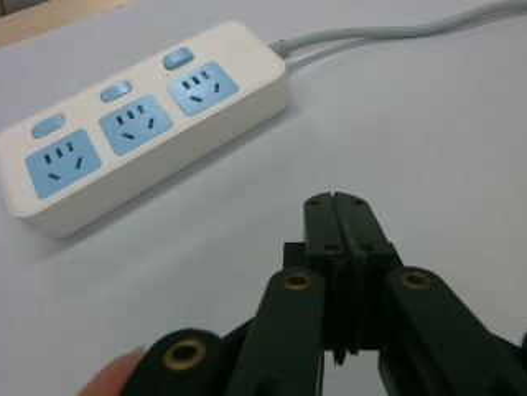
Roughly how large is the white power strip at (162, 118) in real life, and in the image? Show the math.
Actual span ≈ 16.4 cm
Edge pixels: (5, 197), (280, 59)
Span in the image = √((280 − 5)² + (197 − 59)²) = 308 px
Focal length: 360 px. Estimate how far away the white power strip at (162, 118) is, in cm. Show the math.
Distance = focal length × actual span / span in the image = 360 × 16.4 / 308 = 19.2 cm
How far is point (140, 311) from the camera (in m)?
0.175
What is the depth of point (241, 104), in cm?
20.5
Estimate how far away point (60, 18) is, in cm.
35.3
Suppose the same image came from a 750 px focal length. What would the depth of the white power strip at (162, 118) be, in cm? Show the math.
Distance = focal length × actual span / span in the image = 750 × 16.4 / 308 = 39.9 cm
